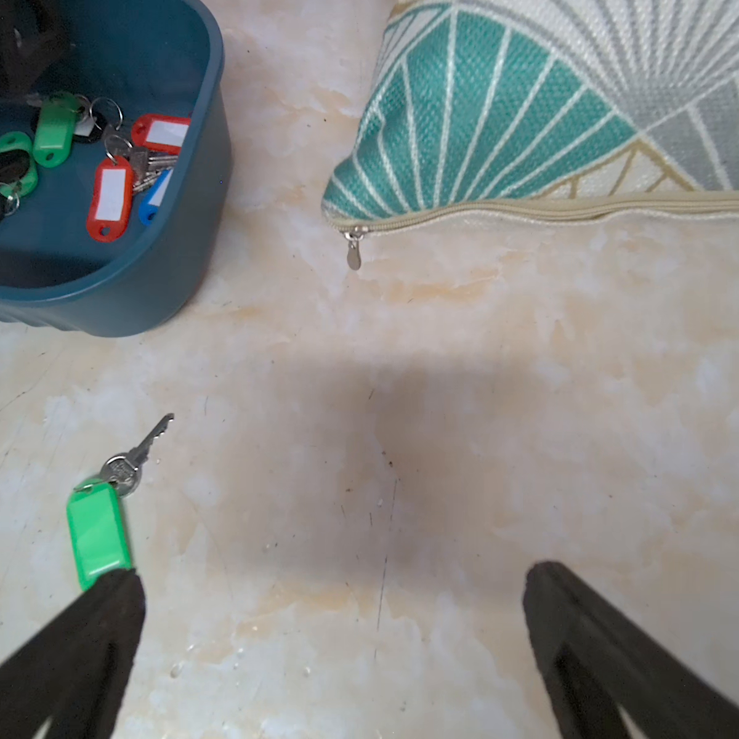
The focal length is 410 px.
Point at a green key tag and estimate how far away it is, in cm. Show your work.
Position in the image: (61, 106)
Edges: (43, 166), (68, 93)
Apparent size = sqrt((68 - 43)**2 + (166 - 93)**2) = 77 px
Physical size ~ 5.0 cm
Depth = focal length * physical size / apparent size = 410 * 5.0 / 77 = 26.6 cm
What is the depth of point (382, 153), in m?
0.136
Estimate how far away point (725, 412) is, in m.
0.202
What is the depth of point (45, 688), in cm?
7.0
